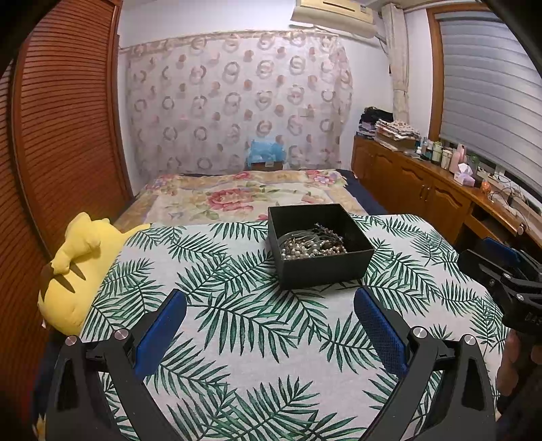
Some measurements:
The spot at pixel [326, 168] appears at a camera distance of 83.9 inches.
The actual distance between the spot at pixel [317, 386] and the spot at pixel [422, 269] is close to 10.6 inches.
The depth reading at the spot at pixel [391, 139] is 57.4 inches.
